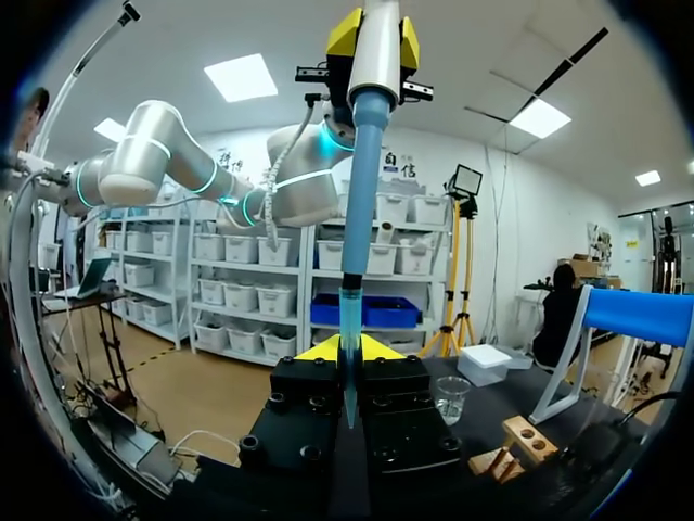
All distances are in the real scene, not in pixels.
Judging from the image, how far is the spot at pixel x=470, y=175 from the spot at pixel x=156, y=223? 3.54 m
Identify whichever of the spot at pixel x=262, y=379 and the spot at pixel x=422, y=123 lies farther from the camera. the spot at pixel x=422, y=123
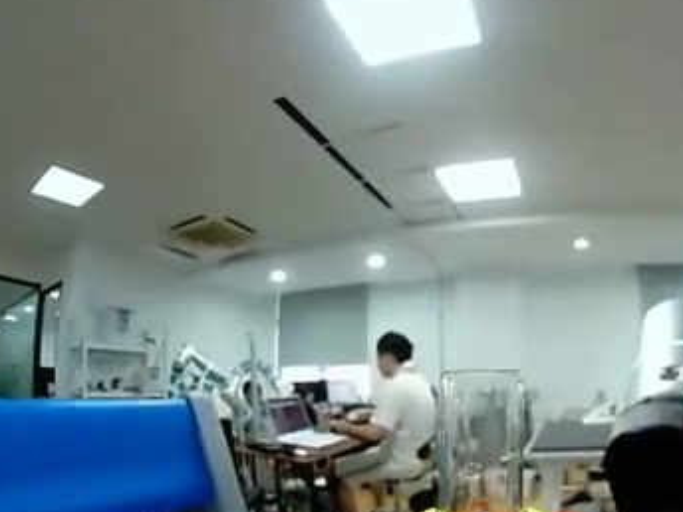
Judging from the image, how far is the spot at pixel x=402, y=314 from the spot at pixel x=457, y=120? 3.60 m
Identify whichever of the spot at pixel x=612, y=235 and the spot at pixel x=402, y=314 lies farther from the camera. the spot at pixel x=402, y=314
